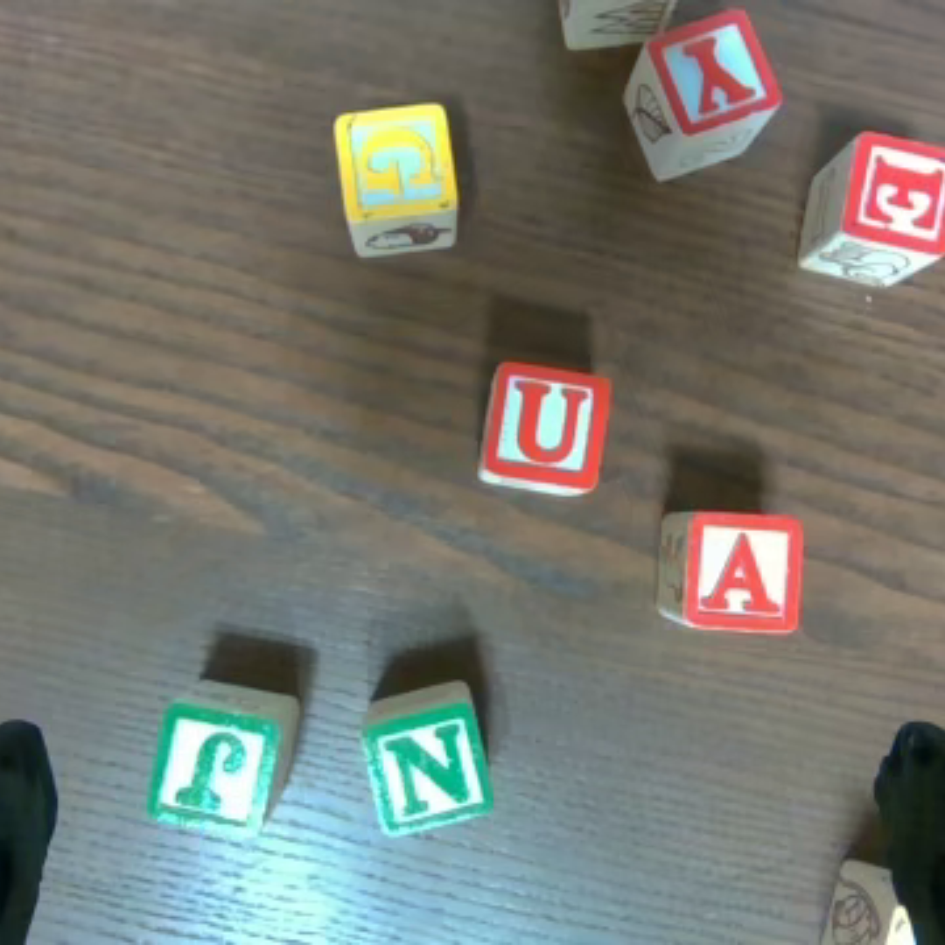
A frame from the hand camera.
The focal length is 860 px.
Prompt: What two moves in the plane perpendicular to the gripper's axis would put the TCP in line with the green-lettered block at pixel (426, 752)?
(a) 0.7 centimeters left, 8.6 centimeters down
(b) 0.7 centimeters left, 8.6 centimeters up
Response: a

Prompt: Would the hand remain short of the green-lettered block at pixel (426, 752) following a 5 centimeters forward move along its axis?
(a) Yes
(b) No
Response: a

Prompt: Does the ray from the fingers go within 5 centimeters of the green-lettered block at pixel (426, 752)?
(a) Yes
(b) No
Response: b

